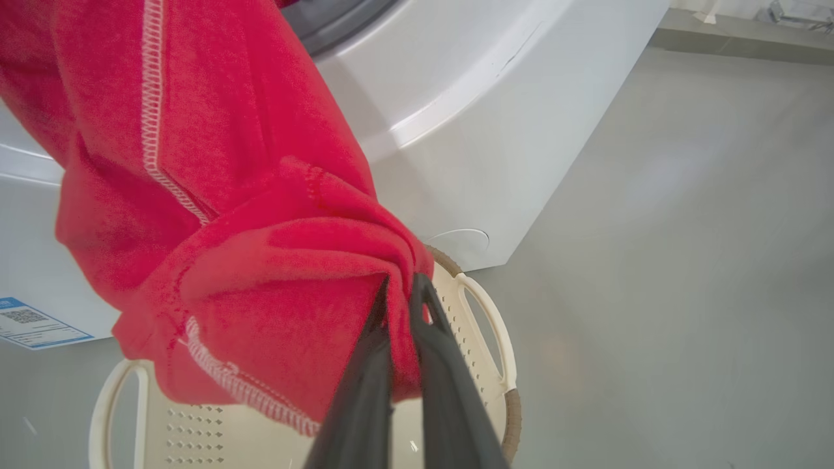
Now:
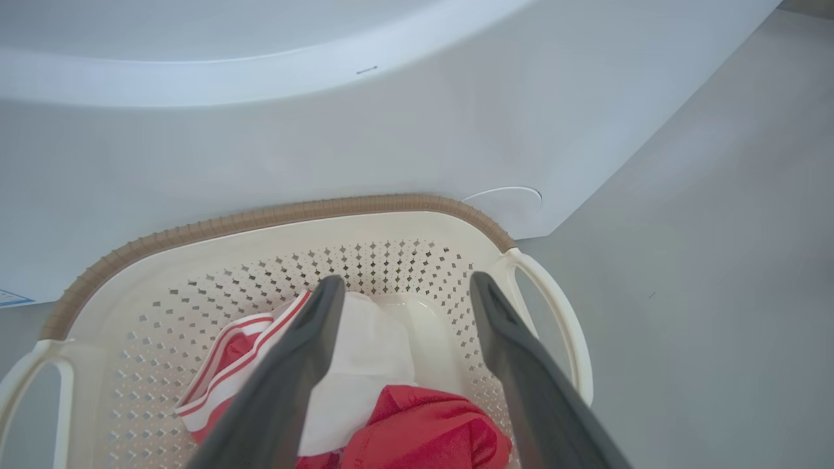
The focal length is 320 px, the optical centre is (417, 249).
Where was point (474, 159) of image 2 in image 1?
[421, 212]
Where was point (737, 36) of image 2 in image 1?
[581, 121]
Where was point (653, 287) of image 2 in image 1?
[599, 301]
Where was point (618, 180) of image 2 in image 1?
[566, 214]
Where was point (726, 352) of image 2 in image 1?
[668, 352]
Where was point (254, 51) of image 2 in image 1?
hidden
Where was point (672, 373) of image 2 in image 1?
[618, 373]
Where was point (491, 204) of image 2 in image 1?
[444, 242]
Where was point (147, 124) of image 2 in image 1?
hidden
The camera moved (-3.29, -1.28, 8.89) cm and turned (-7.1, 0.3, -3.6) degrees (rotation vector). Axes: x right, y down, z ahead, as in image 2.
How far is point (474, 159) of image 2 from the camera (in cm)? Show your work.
Same point in image 1: (421, 212)
Lens distortion: small
With the camera's turn undone = (421, 212) rotated by (7.1, -0.3, 3.6) degrees = (423, 171)
Parallax in x = 423 - 474 = -51 px
Pixels from centre = 423 - 417 = 6 px
Depth = (focal length × move right - pixels from centre × move ahead) / parallax = (320 × (-3.29) - 6 × 8.89) / (-51) = (-1052.8 - 53.34) / (-51) = -1106.14 / (-51) = 21.7 cm
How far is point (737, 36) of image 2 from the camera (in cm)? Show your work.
Same point in image 1: (581, 121)
Lens distortion: too large to triangulate
Estimated depth ≈ 16.7 cm
